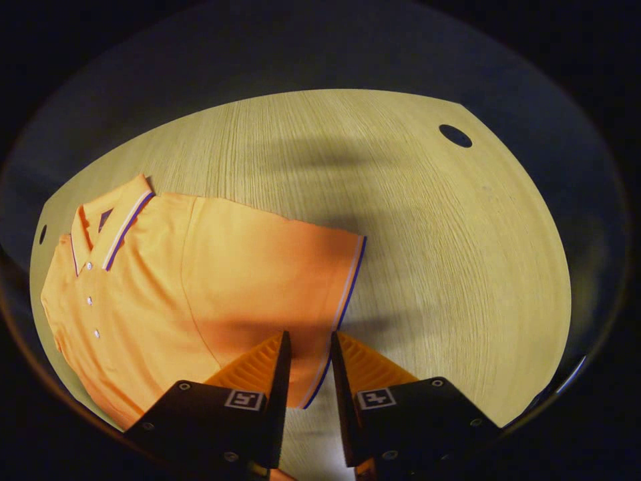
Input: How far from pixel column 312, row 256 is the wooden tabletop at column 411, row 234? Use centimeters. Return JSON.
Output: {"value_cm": 7.9}
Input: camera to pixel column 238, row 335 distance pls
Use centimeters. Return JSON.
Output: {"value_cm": 12.8}
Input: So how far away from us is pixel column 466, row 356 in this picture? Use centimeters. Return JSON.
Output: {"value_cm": 12.2}
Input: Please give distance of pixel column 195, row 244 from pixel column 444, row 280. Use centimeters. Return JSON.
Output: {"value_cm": 19.8}
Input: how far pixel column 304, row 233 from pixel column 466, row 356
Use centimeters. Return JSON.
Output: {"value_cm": 18.1}
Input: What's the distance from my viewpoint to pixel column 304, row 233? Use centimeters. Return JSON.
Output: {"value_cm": 15.4}
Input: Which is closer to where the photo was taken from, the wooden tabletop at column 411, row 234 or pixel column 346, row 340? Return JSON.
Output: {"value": "pixel column 346, row 340"}
